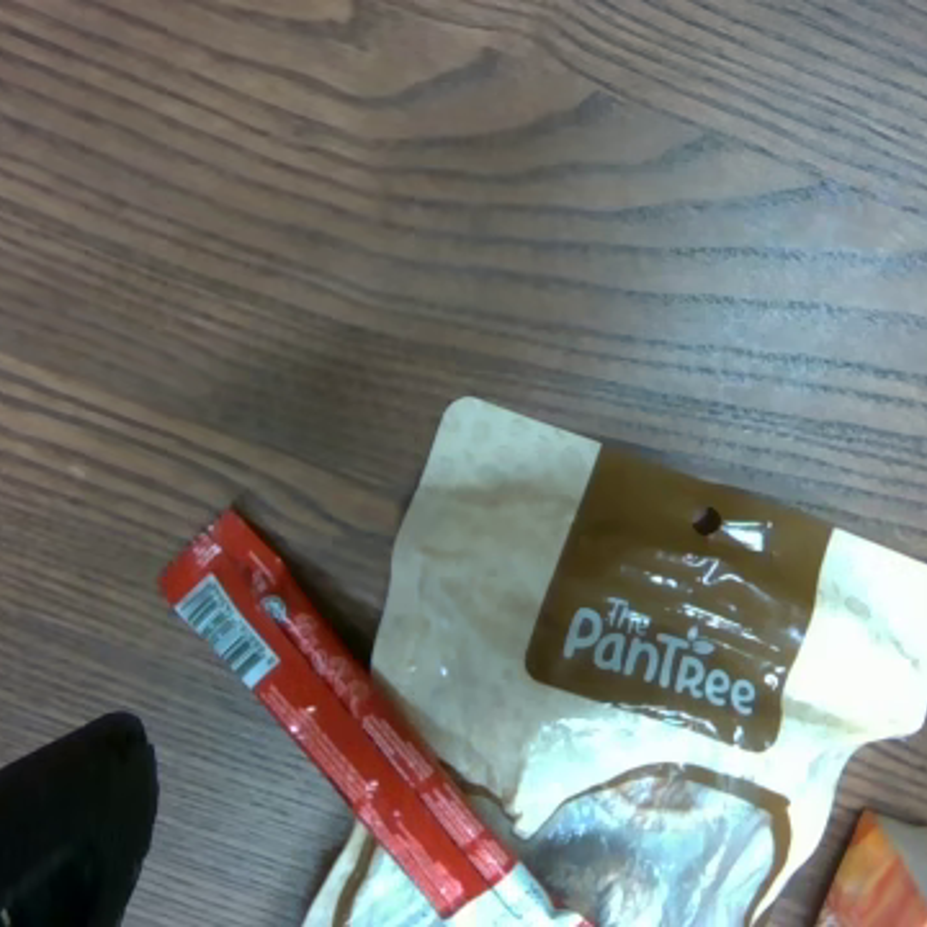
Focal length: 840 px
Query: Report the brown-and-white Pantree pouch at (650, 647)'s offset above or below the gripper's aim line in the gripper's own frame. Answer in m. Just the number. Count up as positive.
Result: -0.07
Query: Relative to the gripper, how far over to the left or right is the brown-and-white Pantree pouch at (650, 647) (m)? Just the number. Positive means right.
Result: +0.02
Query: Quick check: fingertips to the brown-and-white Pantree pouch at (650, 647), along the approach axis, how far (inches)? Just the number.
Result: 4
